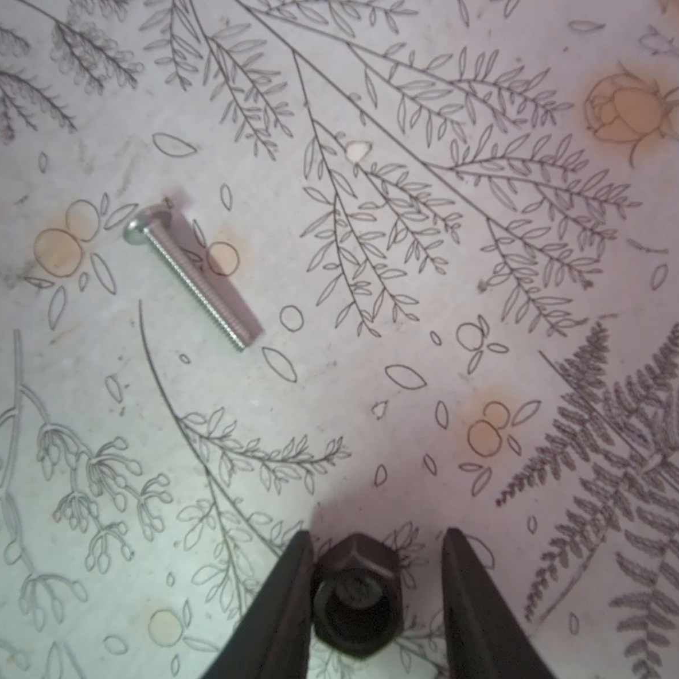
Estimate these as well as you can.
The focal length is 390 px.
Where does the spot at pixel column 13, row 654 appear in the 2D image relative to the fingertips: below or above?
below
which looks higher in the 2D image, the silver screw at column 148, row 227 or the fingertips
the silver screw at column 148, row 227
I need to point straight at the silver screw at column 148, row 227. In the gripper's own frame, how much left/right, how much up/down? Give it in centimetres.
left 5.8 and up 6.8
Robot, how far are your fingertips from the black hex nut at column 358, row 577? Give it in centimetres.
0.8
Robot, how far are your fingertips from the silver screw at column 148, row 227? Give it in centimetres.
9.6
